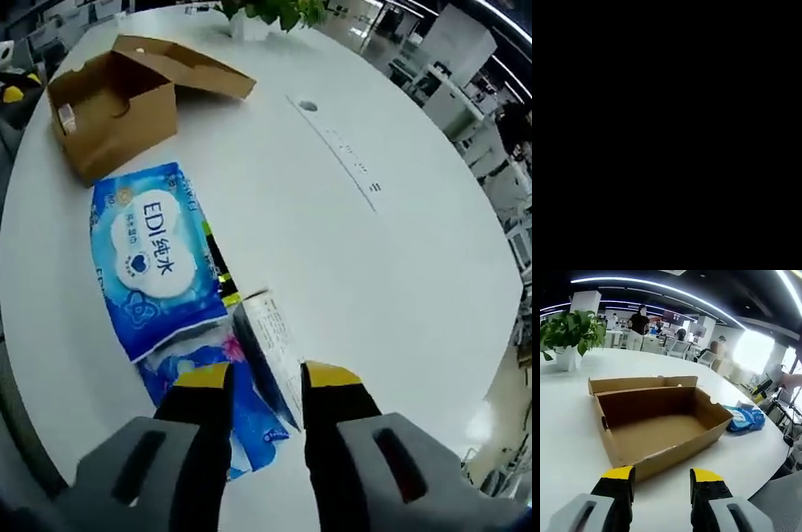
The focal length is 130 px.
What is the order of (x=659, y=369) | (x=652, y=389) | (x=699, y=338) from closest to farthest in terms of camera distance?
(x=652, y=389) < (x=659, y=369) < (x=699, y=338)

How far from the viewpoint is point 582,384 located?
375 mm

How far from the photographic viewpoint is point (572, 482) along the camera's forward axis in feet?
0.436

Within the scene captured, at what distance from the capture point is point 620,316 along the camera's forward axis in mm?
4343

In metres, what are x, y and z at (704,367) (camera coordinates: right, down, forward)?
(0.306, -0.306, 1.129)

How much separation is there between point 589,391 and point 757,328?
5349 millimetres

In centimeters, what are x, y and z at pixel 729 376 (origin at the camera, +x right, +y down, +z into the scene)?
(214.1, -90.6, 423.4)

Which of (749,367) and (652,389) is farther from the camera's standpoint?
(749,367)

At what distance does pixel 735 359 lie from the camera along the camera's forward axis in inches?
173.57

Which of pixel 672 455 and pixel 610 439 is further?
pixel 672 455

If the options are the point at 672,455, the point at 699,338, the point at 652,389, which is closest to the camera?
the point at 672,455

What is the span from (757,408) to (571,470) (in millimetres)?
973

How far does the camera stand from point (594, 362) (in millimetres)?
565

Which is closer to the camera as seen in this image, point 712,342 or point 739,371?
point 712,342

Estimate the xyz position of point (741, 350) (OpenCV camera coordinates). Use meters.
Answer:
(2.769, -2.009, 4.123)

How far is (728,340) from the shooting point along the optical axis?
4562mm

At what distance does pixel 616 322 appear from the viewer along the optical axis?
3867 millimetres

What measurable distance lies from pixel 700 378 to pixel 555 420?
0.781 meters

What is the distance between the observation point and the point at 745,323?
141.12 inches

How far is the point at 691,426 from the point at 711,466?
0.131 metres

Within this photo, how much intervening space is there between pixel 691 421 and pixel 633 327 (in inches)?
101.77

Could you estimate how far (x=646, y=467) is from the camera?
6.39 inches

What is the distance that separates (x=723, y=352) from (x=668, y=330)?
1614mm
